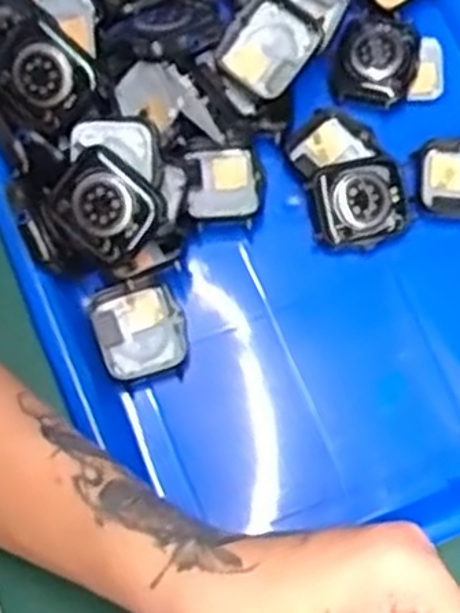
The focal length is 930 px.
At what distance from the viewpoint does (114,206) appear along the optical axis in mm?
393

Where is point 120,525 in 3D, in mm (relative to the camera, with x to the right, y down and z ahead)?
(-37, 73, 304)

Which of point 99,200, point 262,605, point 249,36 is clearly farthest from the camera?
point 249,36

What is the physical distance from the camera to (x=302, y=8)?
44.3 cm

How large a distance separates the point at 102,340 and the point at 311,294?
0.097 metres

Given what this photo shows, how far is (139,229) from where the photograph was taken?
39.4 centimetres

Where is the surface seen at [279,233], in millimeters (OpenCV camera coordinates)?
(23, -32, 434)

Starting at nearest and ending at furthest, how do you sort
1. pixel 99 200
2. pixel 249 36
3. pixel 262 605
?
pixel 262 605 → pixel 99 200 → pixel 249 36

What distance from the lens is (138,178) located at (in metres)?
0.400

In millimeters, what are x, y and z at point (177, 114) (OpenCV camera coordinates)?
(-22, -81, 415)

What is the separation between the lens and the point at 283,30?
0.440 meters

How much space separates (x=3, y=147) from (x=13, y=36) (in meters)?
0.046

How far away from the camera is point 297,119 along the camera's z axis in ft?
1.448

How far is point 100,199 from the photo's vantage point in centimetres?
39.3

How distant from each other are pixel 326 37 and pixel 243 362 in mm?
151

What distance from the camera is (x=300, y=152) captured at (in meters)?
0.439

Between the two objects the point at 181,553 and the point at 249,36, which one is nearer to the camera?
the point at 181,553

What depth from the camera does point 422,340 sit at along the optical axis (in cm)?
42.1

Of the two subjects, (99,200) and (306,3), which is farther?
(306,3)

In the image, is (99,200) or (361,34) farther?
(361,34)

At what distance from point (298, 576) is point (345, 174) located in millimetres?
205

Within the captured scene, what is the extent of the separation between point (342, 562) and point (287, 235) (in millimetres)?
194

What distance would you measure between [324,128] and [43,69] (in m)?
0.127
